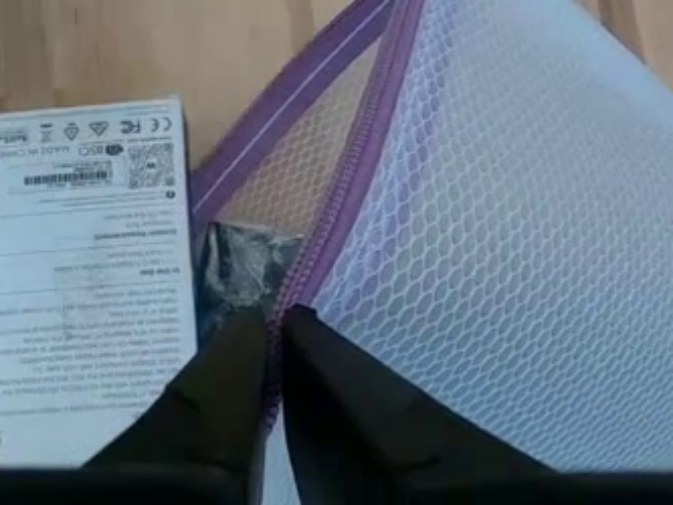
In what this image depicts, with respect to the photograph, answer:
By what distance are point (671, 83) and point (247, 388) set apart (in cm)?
25.0

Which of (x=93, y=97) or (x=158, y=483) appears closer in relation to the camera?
(x=158, y=483)

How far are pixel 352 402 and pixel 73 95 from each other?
20.6 cm

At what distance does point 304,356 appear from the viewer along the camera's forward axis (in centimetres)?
8.7

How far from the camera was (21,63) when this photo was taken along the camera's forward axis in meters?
0.232

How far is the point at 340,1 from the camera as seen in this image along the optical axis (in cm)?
25.2

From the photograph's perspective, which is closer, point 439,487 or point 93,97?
point 439,487

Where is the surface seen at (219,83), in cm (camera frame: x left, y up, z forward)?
(4.5, 6.4, 24.4)

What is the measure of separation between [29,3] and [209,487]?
0.253 m

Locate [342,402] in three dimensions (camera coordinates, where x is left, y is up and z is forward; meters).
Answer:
(0.000, -0.016, 0.073)

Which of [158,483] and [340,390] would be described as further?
[340,390]

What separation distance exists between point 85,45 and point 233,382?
0.205 m

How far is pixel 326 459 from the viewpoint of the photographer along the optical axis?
0.259 feet

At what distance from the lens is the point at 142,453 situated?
0.192 feet

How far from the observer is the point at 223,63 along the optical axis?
24.4 centimetres

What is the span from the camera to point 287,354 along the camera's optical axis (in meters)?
0.093

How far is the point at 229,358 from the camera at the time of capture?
0.081m
